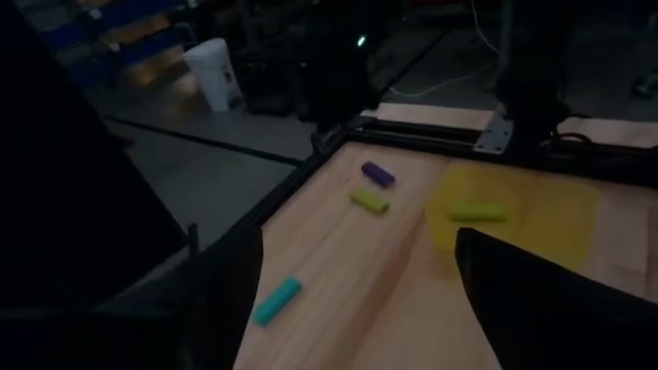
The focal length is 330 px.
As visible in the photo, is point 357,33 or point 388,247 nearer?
point 357,33

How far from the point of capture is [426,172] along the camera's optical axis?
0.617 m

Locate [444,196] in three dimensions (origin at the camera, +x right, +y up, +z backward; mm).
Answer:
(161, -12, -473)

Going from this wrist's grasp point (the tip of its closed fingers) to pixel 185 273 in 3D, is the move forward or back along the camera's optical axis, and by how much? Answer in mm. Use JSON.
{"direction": "back", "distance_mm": 34}

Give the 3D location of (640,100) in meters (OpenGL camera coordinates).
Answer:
(1.833, 0.524, -1.957)

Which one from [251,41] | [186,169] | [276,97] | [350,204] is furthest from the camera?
[251,41]

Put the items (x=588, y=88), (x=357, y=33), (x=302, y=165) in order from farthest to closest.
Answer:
(x=588, y=88) > (x=302, y=165) > (x=357, y=33)

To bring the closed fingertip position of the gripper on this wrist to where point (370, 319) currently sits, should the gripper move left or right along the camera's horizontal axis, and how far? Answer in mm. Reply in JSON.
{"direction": "right", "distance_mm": 39}

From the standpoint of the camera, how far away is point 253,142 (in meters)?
2.720

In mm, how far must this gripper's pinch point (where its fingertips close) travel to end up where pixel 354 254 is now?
403

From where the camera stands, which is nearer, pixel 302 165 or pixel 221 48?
pixel 302 165

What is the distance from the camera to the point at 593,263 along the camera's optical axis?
406 mm

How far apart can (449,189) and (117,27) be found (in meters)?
4.604

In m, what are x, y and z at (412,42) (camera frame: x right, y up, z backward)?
(0.875, 1.565, -3.559)

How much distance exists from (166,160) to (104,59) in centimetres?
201.8

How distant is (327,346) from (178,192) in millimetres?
2258

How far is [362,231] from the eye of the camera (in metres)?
0.537

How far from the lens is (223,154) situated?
2.675 meters

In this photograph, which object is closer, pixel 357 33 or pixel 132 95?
pixel 357 33

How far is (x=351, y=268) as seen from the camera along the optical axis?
0.484 m

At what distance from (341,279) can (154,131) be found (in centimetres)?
356.0

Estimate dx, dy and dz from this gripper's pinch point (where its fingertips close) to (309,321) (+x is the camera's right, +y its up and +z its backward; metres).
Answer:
(-0.038, -0.154, -0.323)

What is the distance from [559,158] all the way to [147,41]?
185.65 inches

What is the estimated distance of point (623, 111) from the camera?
1.916 m

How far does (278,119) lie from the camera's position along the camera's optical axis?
9.687ft

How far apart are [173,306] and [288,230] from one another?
20.53 inches

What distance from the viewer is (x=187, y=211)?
2161 mm
